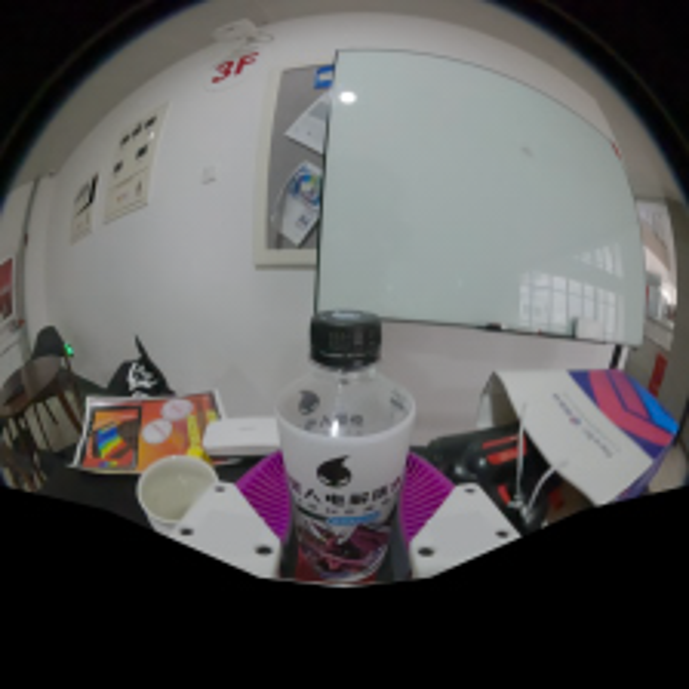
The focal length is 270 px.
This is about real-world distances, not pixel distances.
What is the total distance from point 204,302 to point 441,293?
1021 mm

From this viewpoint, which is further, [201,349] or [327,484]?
[201,349]

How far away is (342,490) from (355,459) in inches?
0.67

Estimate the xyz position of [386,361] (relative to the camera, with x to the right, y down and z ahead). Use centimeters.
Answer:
(17.1, 7.4, 111.1)

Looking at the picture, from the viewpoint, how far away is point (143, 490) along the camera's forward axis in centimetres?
15.1

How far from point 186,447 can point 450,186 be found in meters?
0.723

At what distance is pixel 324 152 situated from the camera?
0.532 m

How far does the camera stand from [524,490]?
213 millimetres

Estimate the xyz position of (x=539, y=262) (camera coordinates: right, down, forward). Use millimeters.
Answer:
(480, -199, 510)

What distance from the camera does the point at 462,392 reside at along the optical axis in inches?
43.88

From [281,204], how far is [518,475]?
108.5cm

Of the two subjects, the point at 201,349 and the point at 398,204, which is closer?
the point at 398,204

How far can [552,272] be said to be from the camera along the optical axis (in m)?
0.508

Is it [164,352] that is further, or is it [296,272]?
[164,352]

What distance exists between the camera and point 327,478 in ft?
0.298

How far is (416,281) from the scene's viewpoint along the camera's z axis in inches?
22.34

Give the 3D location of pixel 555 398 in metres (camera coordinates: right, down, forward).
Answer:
(0.310, 0.081, 0.298)

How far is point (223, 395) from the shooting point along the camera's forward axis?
1.247 metres

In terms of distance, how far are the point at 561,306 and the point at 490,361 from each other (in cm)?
57.4

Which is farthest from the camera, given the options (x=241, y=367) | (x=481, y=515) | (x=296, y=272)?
(x=241, y=367)

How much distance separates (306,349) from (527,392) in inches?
35.65

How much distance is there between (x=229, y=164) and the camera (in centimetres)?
90.4

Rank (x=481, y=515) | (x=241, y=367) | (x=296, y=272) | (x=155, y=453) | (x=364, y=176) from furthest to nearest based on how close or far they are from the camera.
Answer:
(x=241, y=367)
(x=296, y=272)
(x=364, y=176)
(x=155, y=453)
(x=481, y=515)
